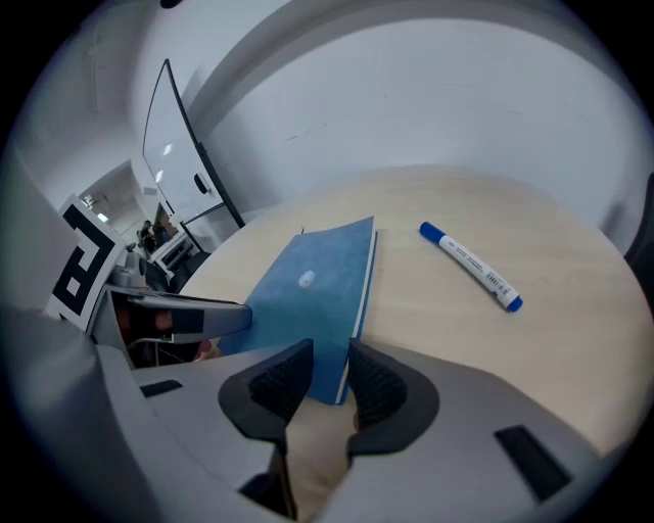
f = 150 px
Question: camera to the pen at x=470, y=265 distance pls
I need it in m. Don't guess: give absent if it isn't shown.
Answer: about 0.126 m

